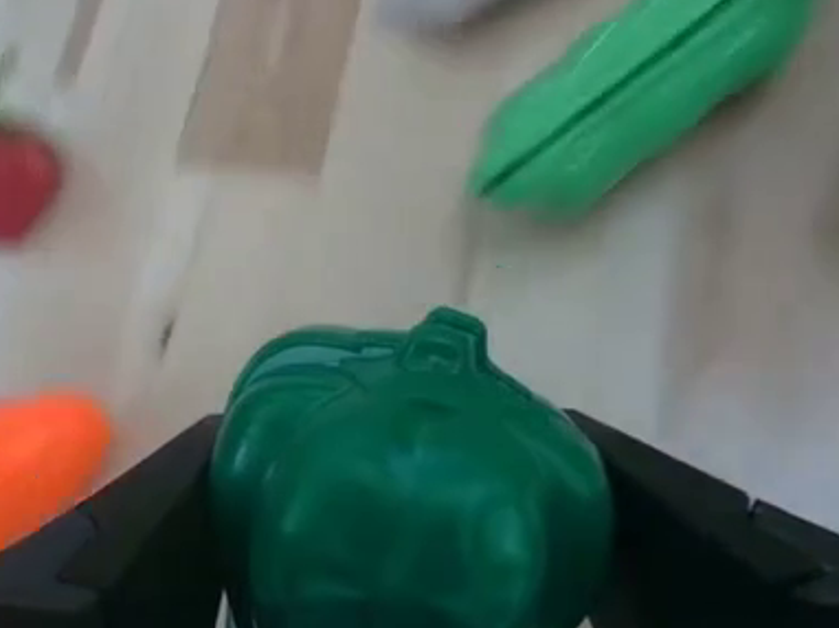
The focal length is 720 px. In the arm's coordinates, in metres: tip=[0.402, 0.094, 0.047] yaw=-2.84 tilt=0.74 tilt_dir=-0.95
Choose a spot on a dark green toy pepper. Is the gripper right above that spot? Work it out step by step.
Dark green toy pepper: pixel (411, 510)
Going straight down, the gripper lands at: (391, 437)
Error right in the picture ~ 0.008 m
Error up in the picture ~ -0.014 m
Picture right, in the arm's axes = (cos(yaw), sin(yaw)) = (cos(-2.84), sin(-2.84)) = (-0.955, -0.297)
Picture up, in the arm's axes = (-sin(yaw), cos(yaw)) = (0.297, -0.955)
Move = error right * picture right + error up * picture up = 0.008 * (-0.955, -0.297) + (-0.014) * (0.297, -0.955) = (-0.012, 0.011) m
Target = tip + move = (0.402, 0.094) + (-0.012, 0.011) = (0.390, 0.105) m
Length of the move = sqrt((-0.012)**2 + 0.011**2) = 0.016 m
Lined up (within 0.02 m)? 0.016 < 0.02, so yes
